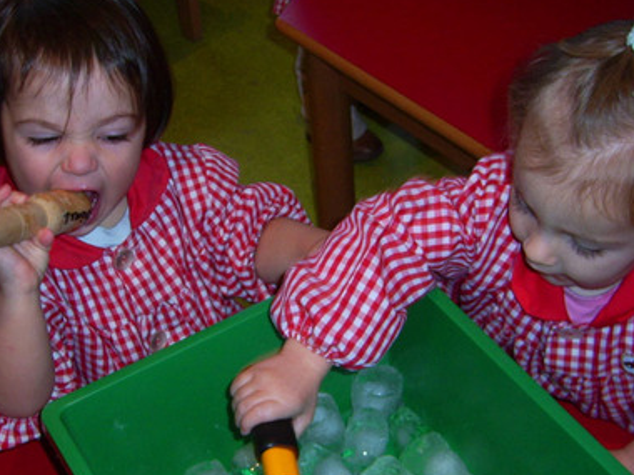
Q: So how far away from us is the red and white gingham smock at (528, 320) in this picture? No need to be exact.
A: 1153 millimeters
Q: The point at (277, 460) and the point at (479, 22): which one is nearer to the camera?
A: The point at (277, 460)
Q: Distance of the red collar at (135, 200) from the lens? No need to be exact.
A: 1178 millimeters
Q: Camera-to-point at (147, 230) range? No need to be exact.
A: 1190 millimeters
